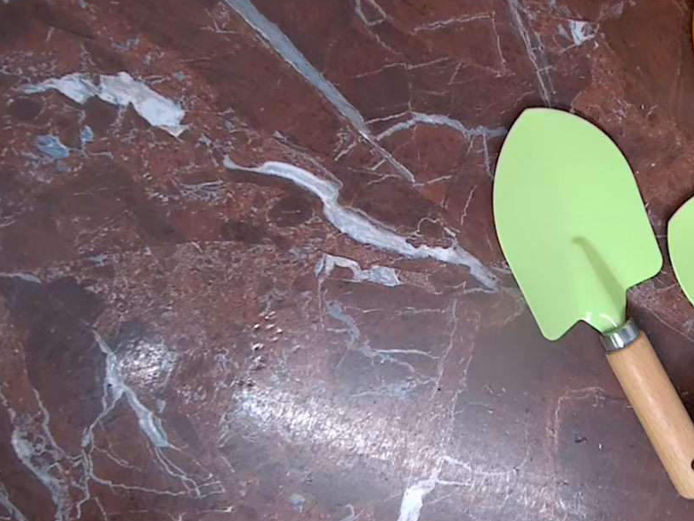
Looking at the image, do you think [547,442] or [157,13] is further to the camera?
[547,442]

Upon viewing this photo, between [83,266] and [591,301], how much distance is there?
21.8 centimetres

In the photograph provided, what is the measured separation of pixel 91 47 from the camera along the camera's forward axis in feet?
0.840

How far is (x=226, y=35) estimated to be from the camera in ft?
0.827

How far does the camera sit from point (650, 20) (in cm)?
23.8

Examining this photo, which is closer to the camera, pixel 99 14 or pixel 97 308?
pixel 99 14

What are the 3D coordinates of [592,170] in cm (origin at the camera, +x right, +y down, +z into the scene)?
(11.5, -3.9, 24.9)

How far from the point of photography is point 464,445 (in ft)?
0.922

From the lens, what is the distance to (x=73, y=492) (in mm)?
291

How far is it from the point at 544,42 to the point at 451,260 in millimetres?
102

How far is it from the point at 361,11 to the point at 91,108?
0.110 m

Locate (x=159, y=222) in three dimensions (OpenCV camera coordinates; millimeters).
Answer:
(-70, -15, 267)

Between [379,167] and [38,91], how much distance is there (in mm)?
128

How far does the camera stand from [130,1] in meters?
0.252

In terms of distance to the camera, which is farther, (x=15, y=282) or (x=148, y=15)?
(x=15, y=282)

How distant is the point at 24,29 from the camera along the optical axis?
0.840 feet

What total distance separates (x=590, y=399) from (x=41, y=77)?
268 mm

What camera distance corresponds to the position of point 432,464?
284 millimetres

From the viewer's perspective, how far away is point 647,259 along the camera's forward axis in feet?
0.836

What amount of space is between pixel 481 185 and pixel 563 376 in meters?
0.101

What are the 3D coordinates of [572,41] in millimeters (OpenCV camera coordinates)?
(102, -93, 242)
